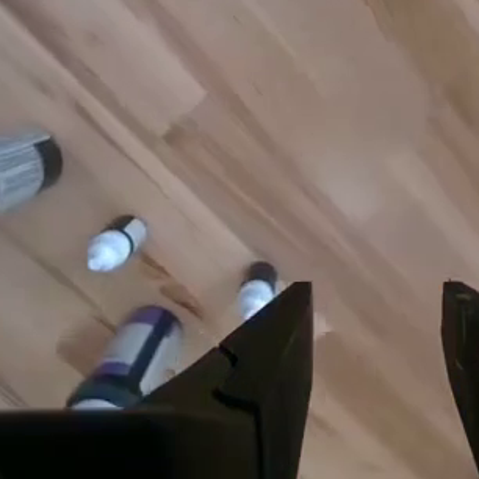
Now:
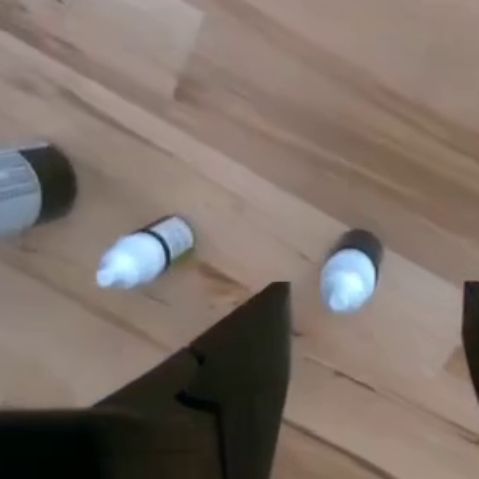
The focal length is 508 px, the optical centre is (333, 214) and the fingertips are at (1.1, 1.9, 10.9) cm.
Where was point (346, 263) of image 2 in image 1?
[257, 289]
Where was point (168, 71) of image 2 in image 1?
[165, 119]
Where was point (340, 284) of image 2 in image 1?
[251, 303]
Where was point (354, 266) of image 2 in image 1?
[261, 292]
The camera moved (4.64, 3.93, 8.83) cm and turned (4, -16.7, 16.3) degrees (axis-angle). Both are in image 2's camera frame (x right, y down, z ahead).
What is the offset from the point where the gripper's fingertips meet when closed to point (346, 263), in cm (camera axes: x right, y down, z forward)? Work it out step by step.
Match in image 1: (257, 289)
Lens distortion: small
With the camera's turn undone = (257, 289) rotated by (-4, 16.7, -16.3) degrees = (434, 323)
Parallax in x = 434 - 346 = 88 px
Pixels from centre = 434 - 333 = 101 px
Depth = (focal length · move right - pixels from centre · move ahead) / parallax = (508 · 4.64 - 101 · 8.83) / 88 = (2357.12 - 891.83) / 88 = 1465.29 / 88 = 16.7 cm
Right of the camera = (x - centre x) · depth / focal length = (346 - 333) · 16.7 / 508 = 0.4 cm
Down from the camera = (y - centre y) · depth / focal length = (263 - 214) · 16.7 / 508 = 1.6 cm
From the fingertips = (right, down, depth) - fingertips = (0.4, 1.6, 16.7) - (1.1, 1.9, 10.9) = (-0.7, -0.3, 5.8) cm
Is that point where the fingertips would close? no
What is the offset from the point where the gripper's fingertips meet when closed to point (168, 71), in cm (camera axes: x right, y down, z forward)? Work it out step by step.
Match in image 1: (165, 119)
Lens distortion: small
With the camera's turn undone = (165, 119) rotated by (-4, 16.7, -16.3) degrees = (304, 187)
Parallax in x = 304 - 168 = 136 px
Pixels from centre = 304 - 333 = -29 px
Depth = (focal length · move right - pixels from centre · move ahead) / parallax = (508 · 4.64 - (-29) · 8.83) / 136 = (2357.12 - (-256.07)) / 136 = 2613.19 / 136 = 19.2 cm
Right of the camera = (x - centre x) · depth / focal length = (168 - 333) · 19.2 / 508 = -6.2 cm
Down from the camera = (y - centre y) · depth / focal length = (71 - 214) · 19.2 / 508 = -5.4 cm
From the fingertips = (right, down, depth) - fingertips = (-6.2, -5.4, 19.2) - (1.1, 1.9, 10.9) = (-7.3, -7.3, 8.3) cm
Is that point where the fingertips would close? no
